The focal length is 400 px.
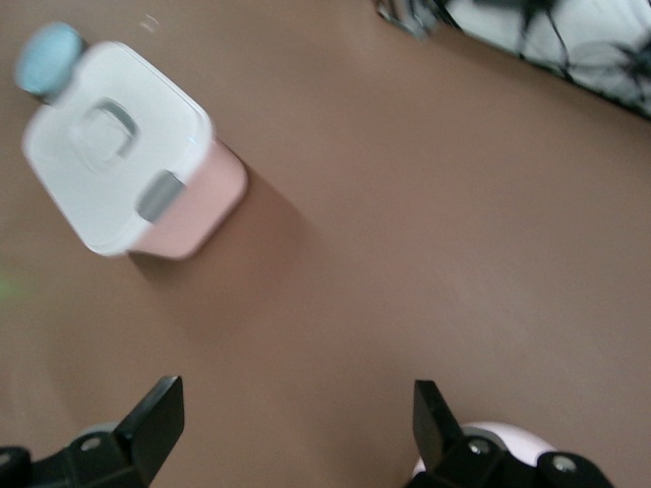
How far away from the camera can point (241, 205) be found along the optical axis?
0.628 m

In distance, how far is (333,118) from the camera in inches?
23.99

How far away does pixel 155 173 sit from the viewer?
1.645ft

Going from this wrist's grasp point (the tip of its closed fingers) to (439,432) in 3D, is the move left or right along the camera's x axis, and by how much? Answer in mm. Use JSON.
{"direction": "right", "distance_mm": 43}

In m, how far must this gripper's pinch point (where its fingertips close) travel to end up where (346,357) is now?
0.358

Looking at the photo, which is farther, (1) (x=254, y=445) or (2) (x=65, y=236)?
(2) (x=65, y=236)

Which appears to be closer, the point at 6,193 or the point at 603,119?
the point at 603,119

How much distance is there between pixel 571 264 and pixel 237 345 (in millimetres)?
443

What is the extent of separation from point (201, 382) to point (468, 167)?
48.0cm

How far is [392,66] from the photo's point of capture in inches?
23.52

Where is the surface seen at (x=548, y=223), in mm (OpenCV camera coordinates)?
(264, -27, 468)

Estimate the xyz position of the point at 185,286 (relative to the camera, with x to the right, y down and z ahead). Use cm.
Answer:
(-22.6, 6.4, 62.4)

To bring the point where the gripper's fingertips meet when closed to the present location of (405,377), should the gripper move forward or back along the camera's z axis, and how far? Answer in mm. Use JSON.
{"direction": "forward", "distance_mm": 315}

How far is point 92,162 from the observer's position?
0.549 m

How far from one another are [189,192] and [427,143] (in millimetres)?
343

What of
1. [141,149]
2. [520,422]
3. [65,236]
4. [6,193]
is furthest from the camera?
[6,193]

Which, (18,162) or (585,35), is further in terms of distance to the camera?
(18,162)

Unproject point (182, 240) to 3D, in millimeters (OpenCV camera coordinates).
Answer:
(-224, -8, 605)

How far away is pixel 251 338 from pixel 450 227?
31.3cm

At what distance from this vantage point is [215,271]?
61.2 centimetres

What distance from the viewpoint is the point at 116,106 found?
55.9cm

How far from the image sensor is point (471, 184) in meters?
0.511

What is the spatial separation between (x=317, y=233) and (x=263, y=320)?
0.147 meters

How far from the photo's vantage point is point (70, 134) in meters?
0.580

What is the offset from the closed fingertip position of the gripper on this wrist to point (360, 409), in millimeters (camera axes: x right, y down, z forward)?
(51, 143, 323)

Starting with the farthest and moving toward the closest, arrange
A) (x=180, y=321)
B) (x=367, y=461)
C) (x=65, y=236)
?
(x=65, y=236) → (x=180, y=321) → (x=367, y=461)

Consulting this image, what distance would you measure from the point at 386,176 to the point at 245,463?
43.2 cm
